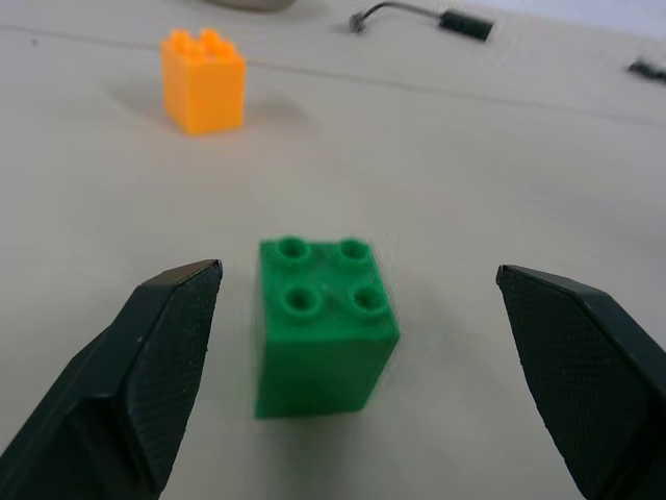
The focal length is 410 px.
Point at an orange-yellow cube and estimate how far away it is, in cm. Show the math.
Position in the image: (204, 68)
Edge pixels: (163, 81), (244, 81)
Span in pixels = 244 − 163 = 81 px
Real span ≈ 4.2 cm
Depth = focal length × real span / span in pixels = 410 × 4.2 / 81 = 21.3 cm
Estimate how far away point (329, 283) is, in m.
0.11
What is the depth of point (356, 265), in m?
0.11
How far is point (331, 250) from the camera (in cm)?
11.5
